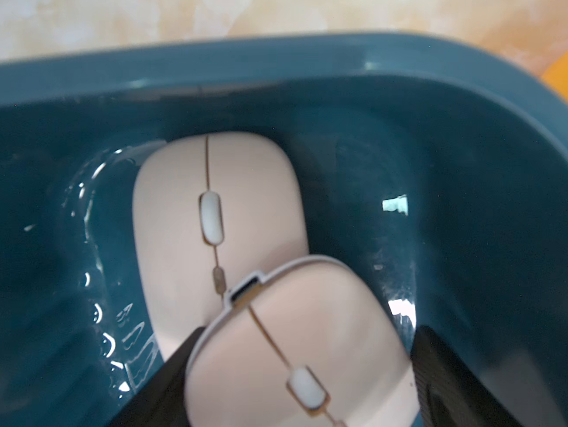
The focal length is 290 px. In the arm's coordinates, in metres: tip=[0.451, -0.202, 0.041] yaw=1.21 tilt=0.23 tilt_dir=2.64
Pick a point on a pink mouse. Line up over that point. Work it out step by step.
Pink mouse: pixel (308, 380)
Spot straight below the gripper: (315, 345)
Gap right in the picture ≈ -0.003 m
Gap up in the picture ≈ 0.005 m (measured parallel to the ground, though from here the point appears below the landing spot)
Picture right, in the arm's axes = (cos(yaw), sin(yaw)) = (cos(1.21), sin(1.21)) = (0.353, 0.936)
Picture up, in the arm's axes = (-sin(yaw), cos(yaw)) = (-0.936, 0.353)
Move = gap right × picture right + gap up × picture up = -0.003 × (0.353, 0.936) + 0.005 × (-0.936, 0.353) = (-0.006, -0.001) m
Target = tip + move = (0.451, -0.202) + (-0.006, -0.001) = (0.445, -0.203) m
Length of the move = √((-0.006)² + (-0.001)²) = 0.006 m
Already lined up (within 0.02 m)? 0.006 < 0.02, so yes
